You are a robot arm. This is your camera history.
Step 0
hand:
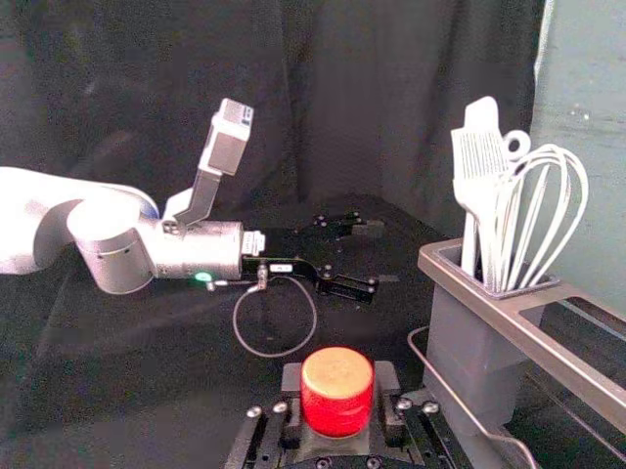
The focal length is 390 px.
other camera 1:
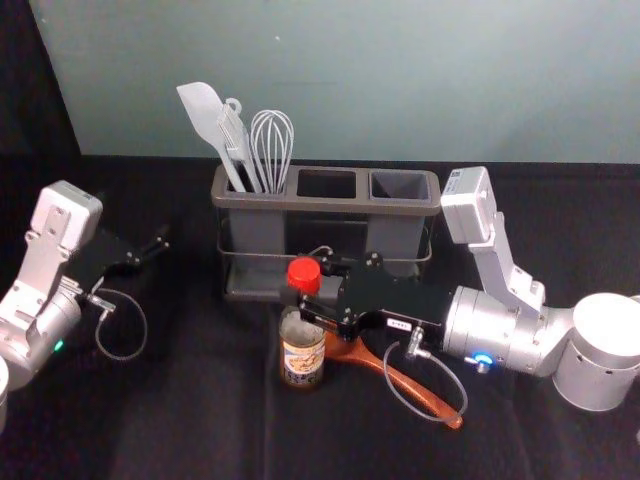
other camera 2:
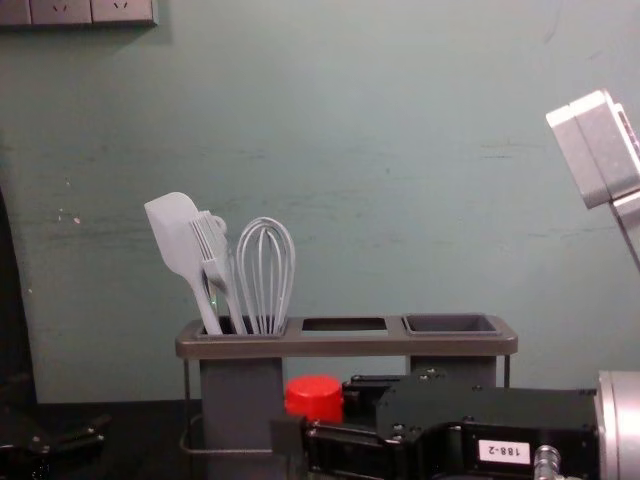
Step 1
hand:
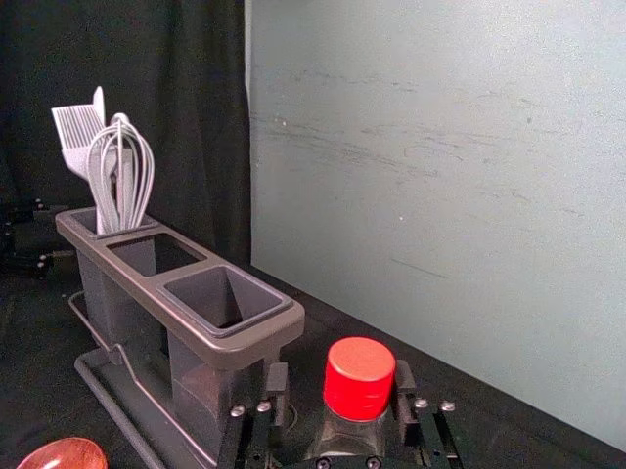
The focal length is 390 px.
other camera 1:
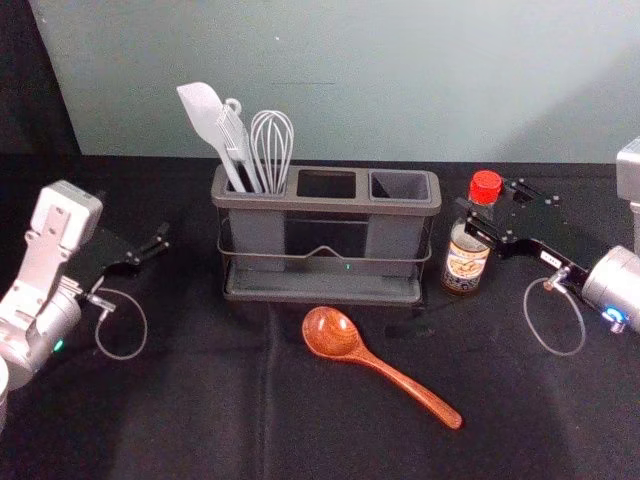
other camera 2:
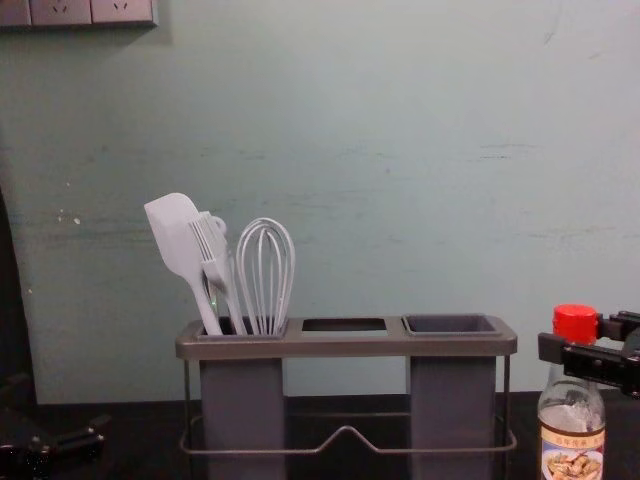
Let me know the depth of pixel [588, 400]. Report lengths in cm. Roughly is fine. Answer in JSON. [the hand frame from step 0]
{"estimate_cm": 17}
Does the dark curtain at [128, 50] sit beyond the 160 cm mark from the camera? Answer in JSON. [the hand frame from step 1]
{"estimate": false}
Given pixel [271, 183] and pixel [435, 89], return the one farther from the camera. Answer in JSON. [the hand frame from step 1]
{"estimate": "pixel [271, 183]"}
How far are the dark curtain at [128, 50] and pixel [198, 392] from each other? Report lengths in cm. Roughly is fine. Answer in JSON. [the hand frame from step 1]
{"estimate_cm": 78}
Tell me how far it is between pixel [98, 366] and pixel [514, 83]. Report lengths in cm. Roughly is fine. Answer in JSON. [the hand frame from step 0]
{"estimate_cm": 85}
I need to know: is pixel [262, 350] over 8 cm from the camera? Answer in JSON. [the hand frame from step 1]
{"estimate": true}
